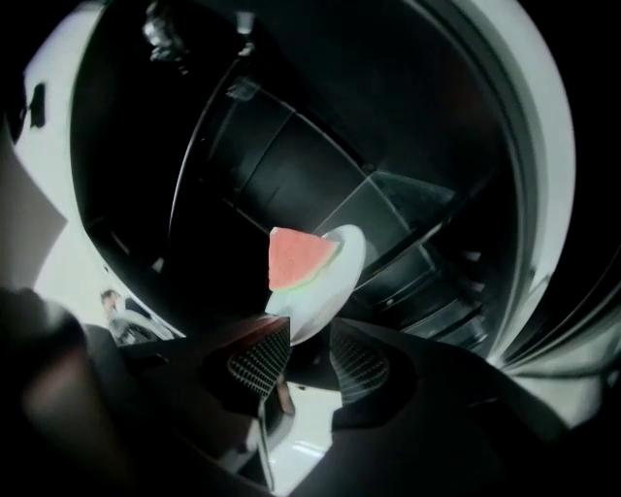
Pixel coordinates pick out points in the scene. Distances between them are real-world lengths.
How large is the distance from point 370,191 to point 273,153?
0.24m

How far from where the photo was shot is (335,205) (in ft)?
1.14

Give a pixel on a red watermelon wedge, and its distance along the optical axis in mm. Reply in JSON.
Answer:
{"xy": [296, 256], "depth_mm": 149}

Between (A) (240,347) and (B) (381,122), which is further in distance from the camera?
(B) (381,122)

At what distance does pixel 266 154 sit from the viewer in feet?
0.95

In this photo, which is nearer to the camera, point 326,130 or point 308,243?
point 308,243

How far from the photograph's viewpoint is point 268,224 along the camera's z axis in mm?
384

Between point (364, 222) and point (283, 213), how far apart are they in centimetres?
20.8

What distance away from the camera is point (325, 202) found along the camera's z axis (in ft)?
1.13

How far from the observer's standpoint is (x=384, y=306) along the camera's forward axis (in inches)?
19.81

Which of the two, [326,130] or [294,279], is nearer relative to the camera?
[294,279]

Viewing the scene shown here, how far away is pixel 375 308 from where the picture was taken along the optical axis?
0.51m

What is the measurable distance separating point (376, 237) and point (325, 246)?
0.931ft

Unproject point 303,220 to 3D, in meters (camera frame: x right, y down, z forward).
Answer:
(-0.018, -0.071, 0.375)

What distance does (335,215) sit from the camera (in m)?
0.36

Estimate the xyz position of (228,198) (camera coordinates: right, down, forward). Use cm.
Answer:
(-21.6, -13.1, 34.8)

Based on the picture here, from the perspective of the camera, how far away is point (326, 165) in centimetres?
29.7

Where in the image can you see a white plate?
(342, 265)

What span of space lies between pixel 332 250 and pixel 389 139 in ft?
0.44
